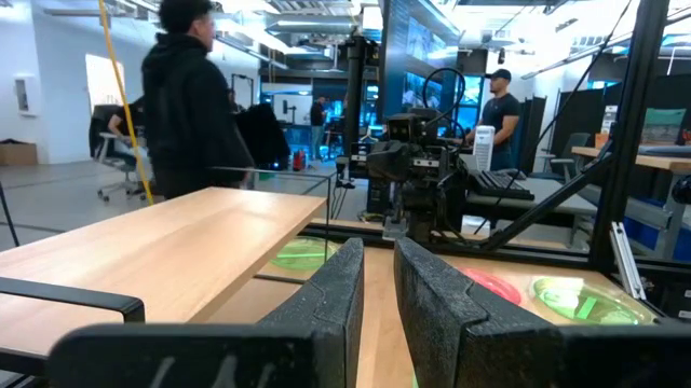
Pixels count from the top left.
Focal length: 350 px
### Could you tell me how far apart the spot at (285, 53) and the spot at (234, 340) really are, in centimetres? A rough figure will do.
558

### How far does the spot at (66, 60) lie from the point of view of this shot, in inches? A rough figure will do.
196

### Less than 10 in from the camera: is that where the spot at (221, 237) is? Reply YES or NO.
NO

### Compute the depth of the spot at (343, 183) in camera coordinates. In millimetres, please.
1241

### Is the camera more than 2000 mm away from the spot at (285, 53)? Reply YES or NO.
YES

